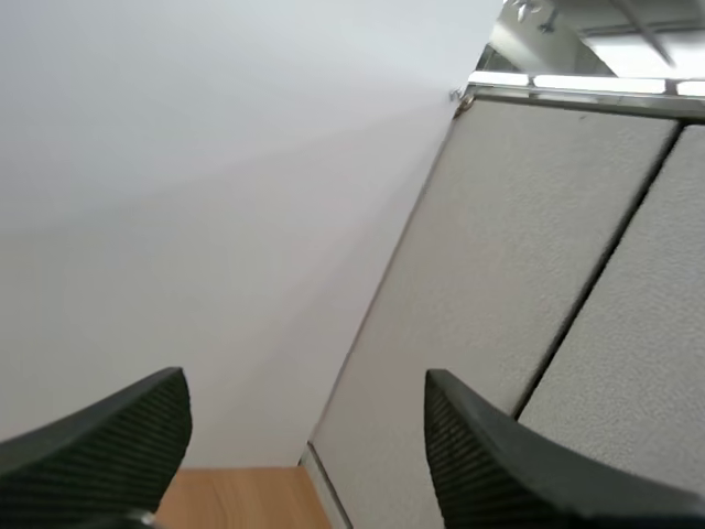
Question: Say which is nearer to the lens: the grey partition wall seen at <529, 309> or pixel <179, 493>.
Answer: grey partition wall seen at <529, 309>

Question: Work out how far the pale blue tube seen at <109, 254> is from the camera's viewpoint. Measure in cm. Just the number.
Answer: Pale blue tube not found.

